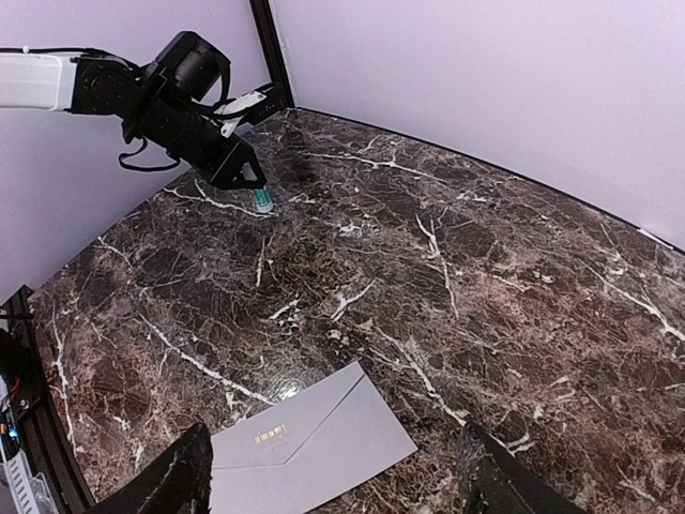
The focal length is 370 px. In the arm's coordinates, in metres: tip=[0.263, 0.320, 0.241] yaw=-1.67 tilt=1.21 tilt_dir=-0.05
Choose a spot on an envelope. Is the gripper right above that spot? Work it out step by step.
Envelope: pixel (329, 438)
Spot straight below the gripper: (372, 507)
Error right in the image ≈ -0.037 m
Error up in the image ≈ 0.067 m
Image right, in the arm's axes = (cos(yaw), sin(yaw)) = (cos(-1.67), sin(-1.67)) = (-0.099, -0.995)
Image up, in the arm's axes = (-sin(yaw), cos(yaw)) = (0.995, -0.099)
Move = error right × image right + error up × image up = -0.037 × (-0.099, -0.995) + 0.067 × (0.995, -0.099) = (0.070, 0.030) m
Target = tip + move = (0.263, 0.320) + (0.070, 0.030) = (0.333, 0.350) m
Length of the move = √(0.070² + 0.030²) = 0.076 m
Lined up (within 0.02 m)? 0.076 ≥ 0.02, so no
